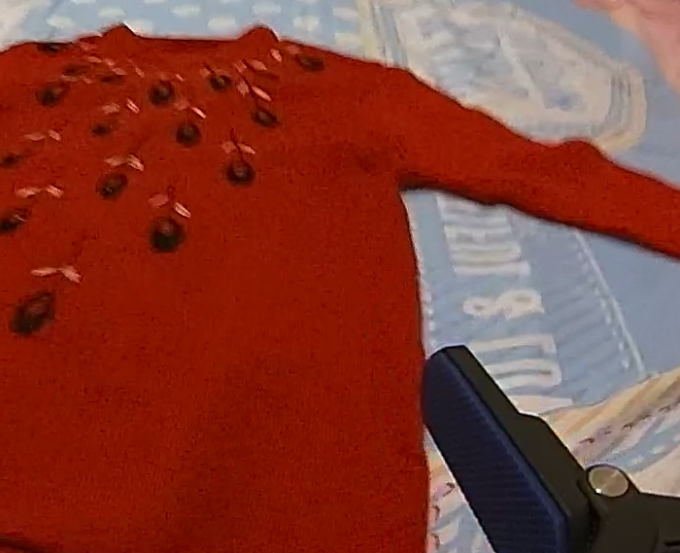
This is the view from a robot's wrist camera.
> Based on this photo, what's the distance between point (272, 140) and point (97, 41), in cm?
24.2
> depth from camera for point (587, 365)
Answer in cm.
28.3
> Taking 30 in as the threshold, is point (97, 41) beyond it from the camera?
No
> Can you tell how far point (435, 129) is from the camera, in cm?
45.2
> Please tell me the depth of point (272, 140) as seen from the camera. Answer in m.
0.414
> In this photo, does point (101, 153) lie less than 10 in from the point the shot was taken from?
No
